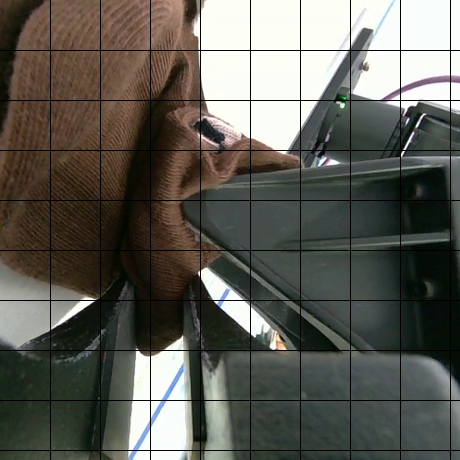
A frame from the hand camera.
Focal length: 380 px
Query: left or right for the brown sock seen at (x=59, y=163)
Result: left
